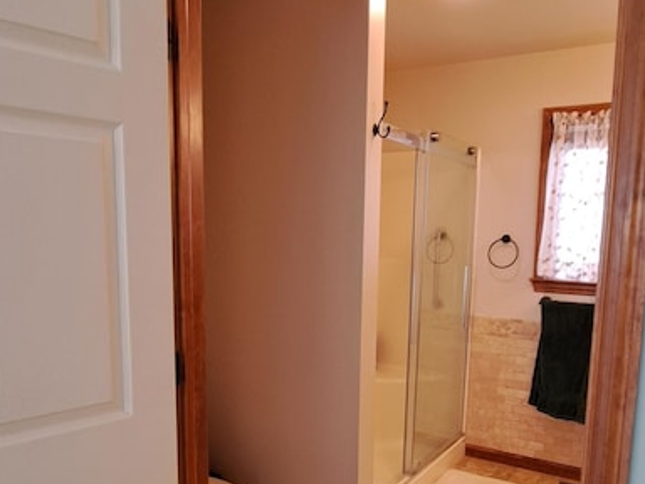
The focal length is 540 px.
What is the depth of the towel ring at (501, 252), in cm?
345.7
